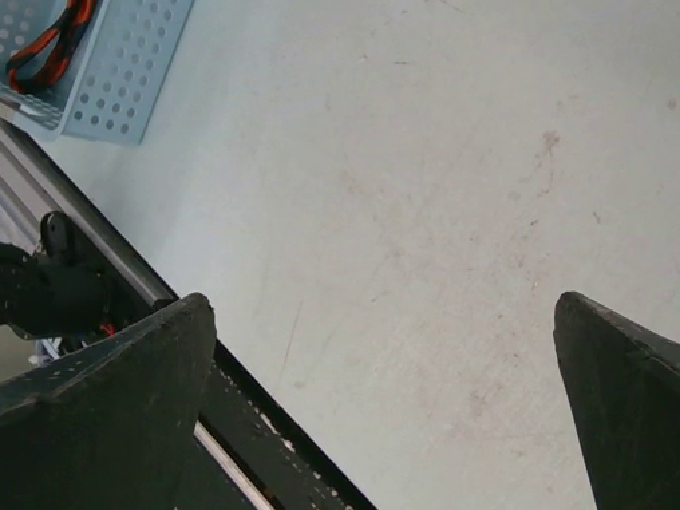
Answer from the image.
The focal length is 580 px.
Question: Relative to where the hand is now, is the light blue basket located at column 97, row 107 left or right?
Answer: left

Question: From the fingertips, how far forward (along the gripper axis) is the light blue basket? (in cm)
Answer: 29.8

